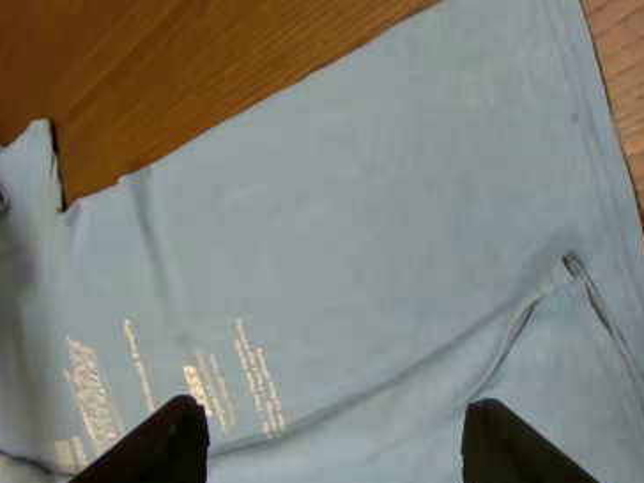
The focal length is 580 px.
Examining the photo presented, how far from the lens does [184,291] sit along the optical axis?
1.434ft

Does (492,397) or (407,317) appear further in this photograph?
(407,317)

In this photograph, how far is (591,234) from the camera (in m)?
0.278

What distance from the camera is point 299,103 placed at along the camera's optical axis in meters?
0.359

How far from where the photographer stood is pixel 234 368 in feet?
1.372

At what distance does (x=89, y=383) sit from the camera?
0.516 m

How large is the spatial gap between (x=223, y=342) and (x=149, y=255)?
0.094 meters

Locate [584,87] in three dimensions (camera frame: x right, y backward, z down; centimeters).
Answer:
(12.7, -27.0, -7.4)

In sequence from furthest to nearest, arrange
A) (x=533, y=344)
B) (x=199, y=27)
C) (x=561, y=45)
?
1. (x=199, y=27)
2. (x=533, y=344)
3. (x=561, y=45)

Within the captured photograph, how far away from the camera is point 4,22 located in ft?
1.700

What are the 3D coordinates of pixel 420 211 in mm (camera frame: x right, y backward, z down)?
(56, -326, -17)

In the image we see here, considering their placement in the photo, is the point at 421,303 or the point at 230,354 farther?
the point at 230,354

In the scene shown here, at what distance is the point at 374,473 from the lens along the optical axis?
362 mm

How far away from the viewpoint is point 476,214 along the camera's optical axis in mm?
309

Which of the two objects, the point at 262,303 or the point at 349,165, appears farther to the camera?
the point at 262,303

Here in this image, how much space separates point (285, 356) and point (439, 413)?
0.111 metres

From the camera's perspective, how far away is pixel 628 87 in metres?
0.261

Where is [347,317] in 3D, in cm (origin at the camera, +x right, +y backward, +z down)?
(1.6, -36.1, 4.7)

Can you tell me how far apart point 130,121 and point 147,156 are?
0.107 feet

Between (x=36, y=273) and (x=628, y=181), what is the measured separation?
0.497 m

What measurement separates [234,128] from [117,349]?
225 mm

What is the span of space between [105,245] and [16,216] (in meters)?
0.127

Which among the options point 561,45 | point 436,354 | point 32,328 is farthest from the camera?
point 32,328
